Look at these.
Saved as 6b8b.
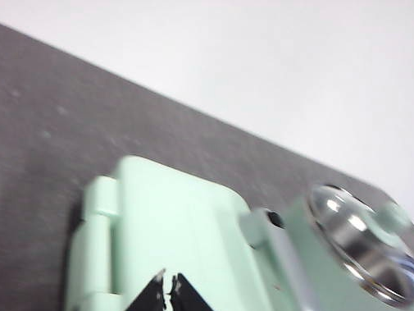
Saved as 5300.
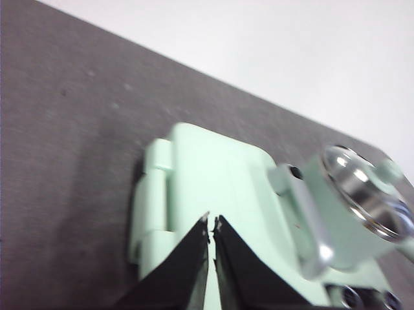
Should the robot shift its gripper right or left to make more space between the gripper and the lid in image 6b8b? left
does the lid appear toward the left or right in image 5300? right
